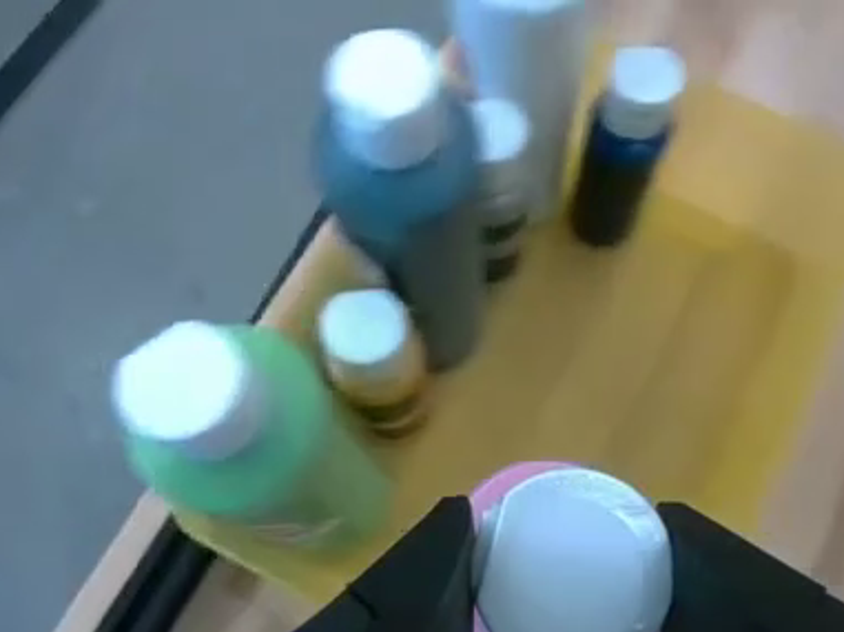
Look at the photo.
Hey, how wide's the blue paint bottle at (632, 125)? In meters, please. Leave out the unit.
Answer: 0.029
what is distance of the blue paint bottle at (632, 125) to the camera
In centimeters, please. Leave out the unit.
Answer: 26.1
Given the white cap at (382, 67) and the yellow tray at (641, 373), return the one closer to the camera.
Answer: white cap
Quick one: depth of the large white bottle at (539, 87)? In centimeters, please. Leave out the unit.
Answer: 24.7
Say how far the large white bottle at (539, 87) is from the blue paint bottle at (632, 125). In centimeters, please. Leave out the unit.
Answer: 3.8
